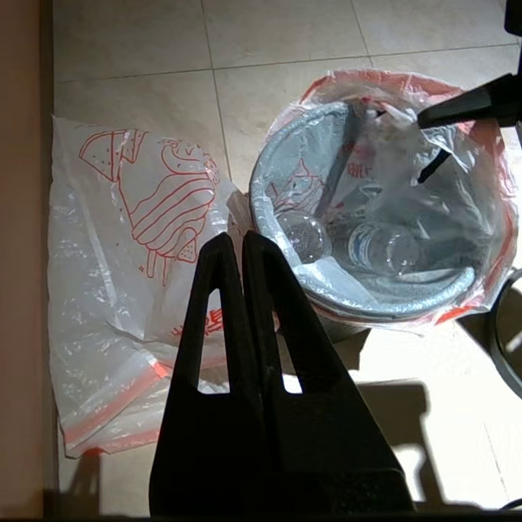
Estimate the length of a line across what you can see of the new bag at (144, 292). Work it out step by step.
True size ≈ 42.0 cm
Edges: (137, 447), (153, 133)
Size in pixels = √((153 - 137)² + (447 - 133)²) = 314 px
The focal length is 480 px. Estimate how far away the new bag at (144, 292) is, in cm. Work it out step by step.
Depth = focal length · true size / size in pixels = 480 · 42.0 / 314 = 64.2 cm
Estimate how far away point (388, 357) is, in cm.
72.8
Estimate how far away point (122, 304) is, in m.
0.632
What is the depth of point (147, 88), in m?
0.903
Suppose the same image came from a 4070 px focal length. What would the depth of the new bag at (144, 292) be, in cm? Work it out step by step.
Depth = focal length · true size / size in pixels = 4070 · 42.0 / 314 = 544.4 cm
